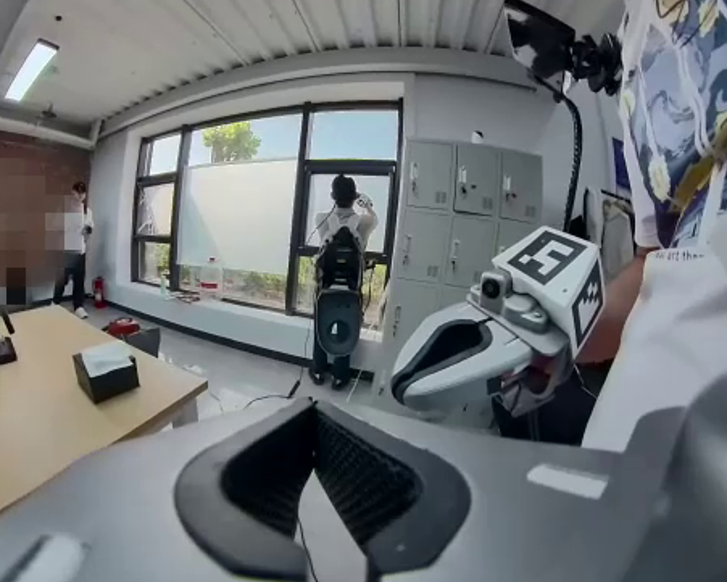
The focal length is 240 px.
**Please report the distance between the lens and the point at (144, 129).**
2.04 m.

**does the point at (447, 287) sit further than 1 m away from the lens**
Yes.

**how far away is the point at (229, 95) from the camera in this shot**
1.85 m.

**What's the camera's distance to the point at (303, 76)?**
1.77 m.

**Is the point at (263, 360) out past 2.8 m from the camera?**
No.

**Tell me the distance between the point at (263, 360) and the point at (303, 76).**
2.76 m.

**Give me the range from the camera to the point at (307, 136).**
2.13 m.

